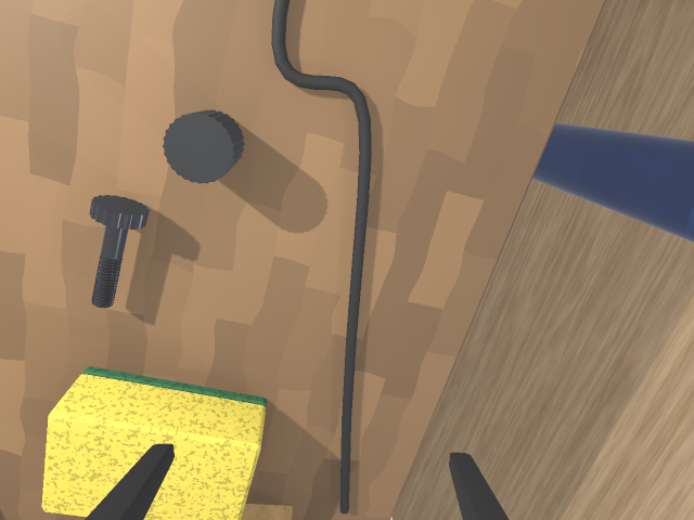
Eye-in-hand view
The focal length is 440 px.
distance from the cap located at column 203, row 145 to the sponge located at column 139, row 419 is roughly 14 cm
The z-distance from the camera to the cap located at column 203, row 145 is 18 cm.
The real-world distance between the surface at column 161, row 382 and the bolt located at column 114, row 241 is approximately 9 cm.
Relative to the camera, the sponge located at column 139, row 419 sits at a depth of 22 cm.
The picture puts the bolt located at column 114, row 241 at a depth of 20 cm.
